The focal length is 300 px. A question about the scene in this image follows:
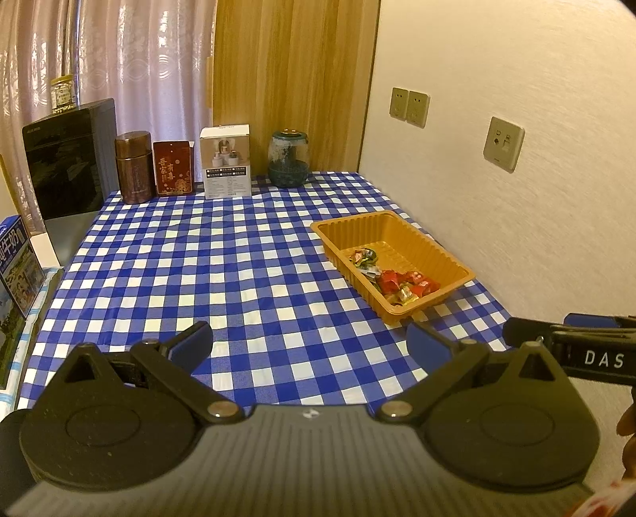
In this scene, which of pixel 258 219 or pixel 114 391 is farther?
pixel 258 219

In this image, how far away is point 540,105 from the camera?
34.6cm

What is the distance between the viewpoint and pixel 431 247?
0.550 m

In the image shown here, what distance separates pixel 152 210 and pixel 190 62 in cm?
107.3

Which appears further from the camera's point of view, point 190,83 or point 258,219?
point 190,83

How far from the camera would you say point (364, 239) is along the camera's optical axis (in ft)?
2.092

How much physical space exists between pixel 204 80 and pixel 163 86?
226mm

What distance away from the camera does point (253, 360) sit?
383 millimetres

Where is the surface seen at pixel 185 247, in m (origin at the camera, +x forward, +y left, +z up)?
(0.587, 0.261, 0.009)

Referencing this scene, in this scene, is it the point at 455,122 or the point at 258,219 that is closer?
the point at 455,122

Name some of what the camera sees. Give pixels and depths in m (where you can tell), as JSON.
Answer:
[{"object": "glass jar", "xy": [289, 159]}, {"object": "white box", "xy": [226, 161], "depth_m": 0.732}, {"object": "milk carton", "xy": [18, 266]}, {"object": "black appliance", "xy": [65, 163], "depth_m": 0.718}, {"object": "orange plastic tray", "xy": [346, 228], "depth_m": 0.608}, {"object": "brown canister", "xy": [134, 167], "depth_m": 0.676}]

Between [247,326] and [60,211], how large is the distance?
3.044 ft

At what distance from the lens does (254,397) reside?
335 mm

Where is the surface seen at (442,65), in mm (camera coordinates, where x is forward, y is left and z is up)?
(546, -314, 438)

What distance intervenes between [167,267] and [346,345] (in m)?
0.363

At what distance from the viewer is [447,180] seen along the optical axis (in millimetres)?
621

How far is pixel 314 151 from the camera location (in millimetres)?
941

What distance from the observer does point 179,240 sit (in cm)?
60.6
